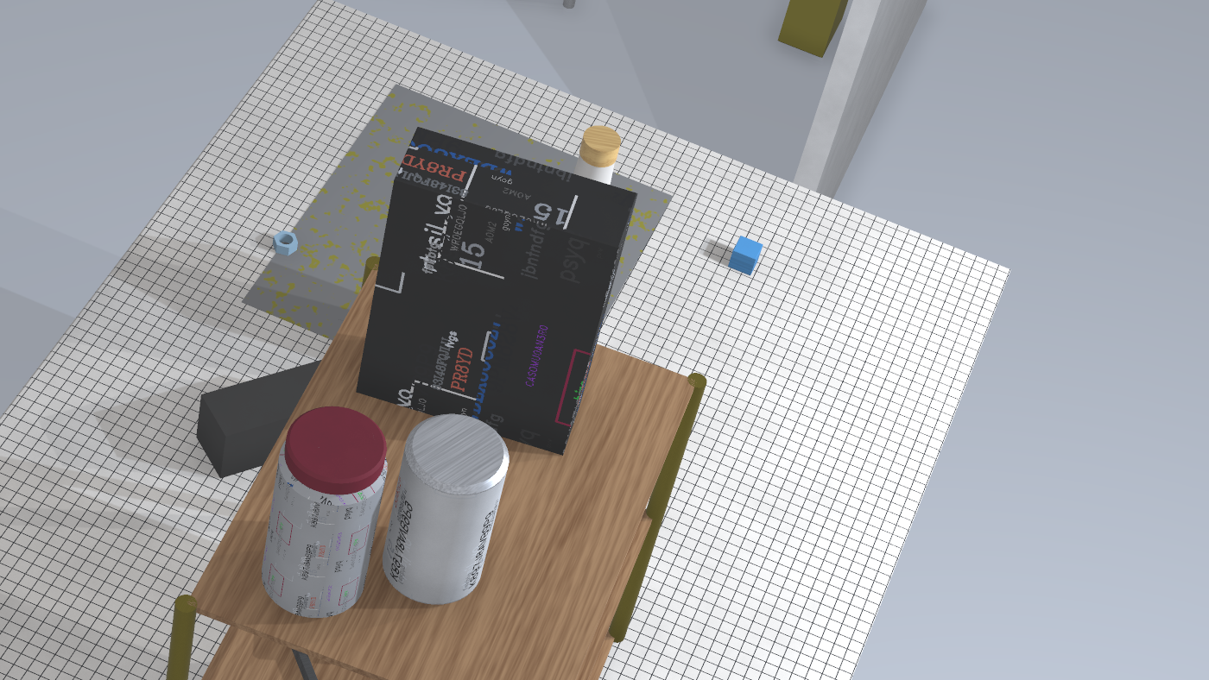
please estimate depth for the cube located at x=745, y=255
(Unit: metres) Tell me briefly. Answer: About 2.45 m from the camera.
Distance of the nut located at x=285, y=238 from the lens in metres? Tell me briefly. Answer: Roughly 2.38 m from the viewpoint.
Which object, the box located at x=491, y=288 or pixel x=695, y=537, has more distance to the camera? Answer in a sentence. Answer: Pixel x=695, y=537 sits farther back.
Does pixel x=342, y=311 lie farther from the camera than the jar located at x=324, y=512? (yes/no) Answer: Yes
